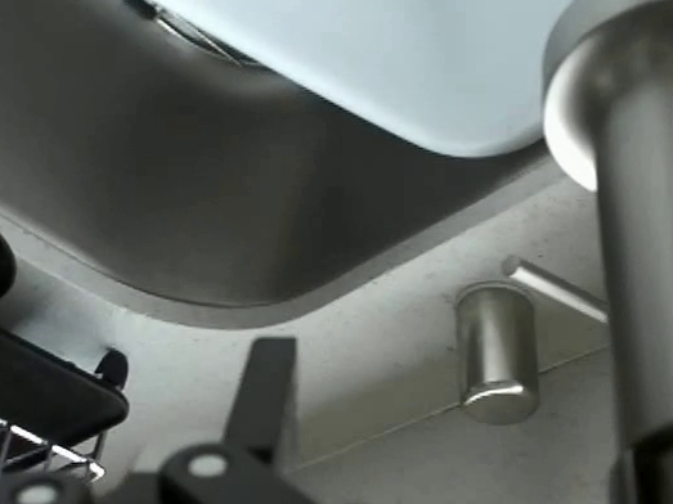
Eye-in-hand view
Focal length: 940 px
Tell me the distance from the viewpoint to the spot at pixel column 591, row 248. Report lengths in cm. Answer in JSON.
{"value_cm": 48.6}
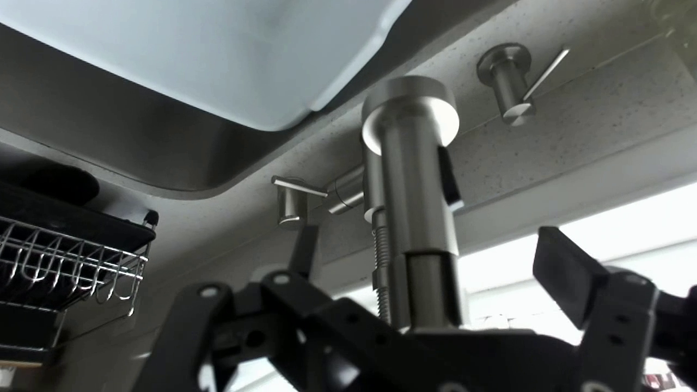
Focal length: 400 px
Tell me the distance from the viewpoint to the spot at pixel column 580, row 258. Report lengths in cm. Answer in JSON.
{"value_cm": 13.0}
